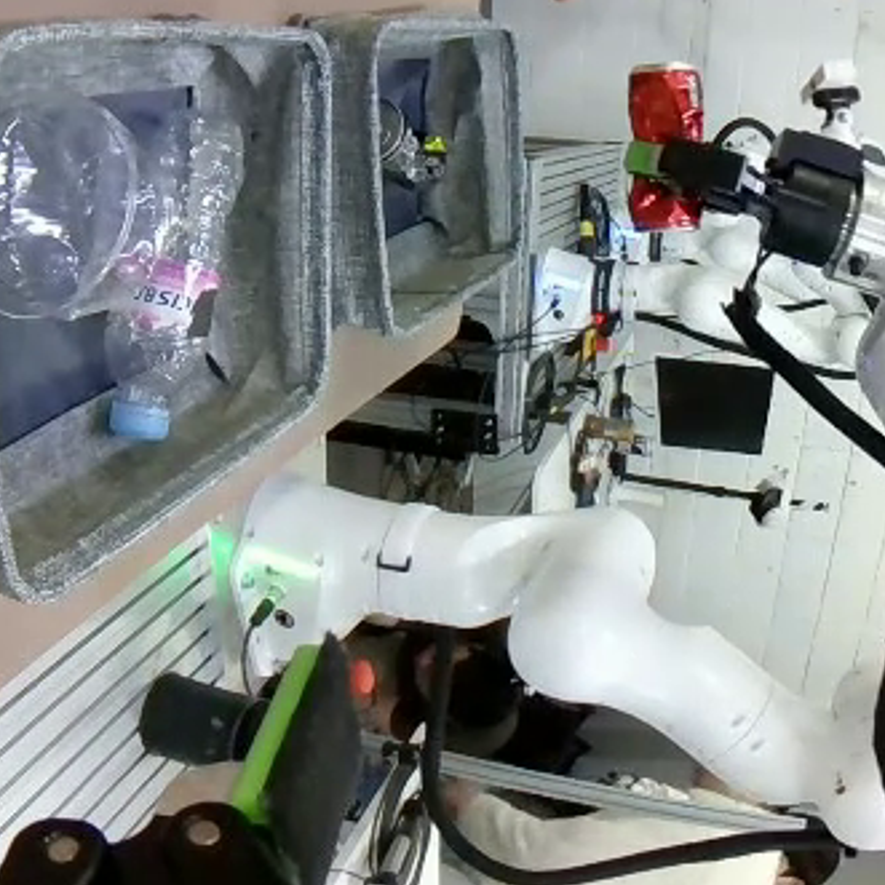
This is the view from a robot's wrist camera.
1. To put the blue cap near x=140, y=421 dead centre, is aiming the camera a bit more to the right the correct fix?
no
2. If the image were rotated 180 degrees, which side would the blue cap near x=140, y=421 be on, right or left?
right
